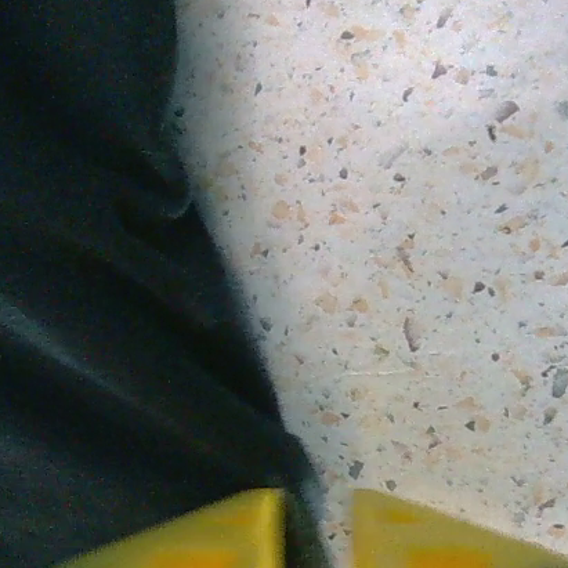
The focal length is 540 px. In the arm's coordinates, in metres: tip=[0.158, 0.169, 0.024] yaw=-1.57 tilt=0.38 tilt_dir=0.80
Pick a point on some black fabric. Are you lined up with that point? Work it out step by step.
Black fabric: pixel (69, 393)
Where the gripper would land: (336, 472)
Gap right in the image ≈ -0.054 m
Gap up in the image ≈ 0.015 m
Image right, in the arm's axes = (cos(yaw), sin(yaw)) = (cos(-1.57), sin(-1.57)) = (0.001, -1.000)
Image up, in the arm's axes = (-sin(yaw), cos(yaw)) = (1.000, 0.001)
Move = gap right × image right + gap up × image up = -0.054 × (0.001, -1.000) + 0.015 × (1.000, 0.001) = (0.015, 0.054) m
Goal = tip + move = (0.158, 0.169) + (0.015, 0.054) = (0.173, 0.223) m
Distance to move = √(0.015² + 0.054²) = 0.056 m
Lined up (within 0.02 m)? 0.056 ≥ 0.02, so no
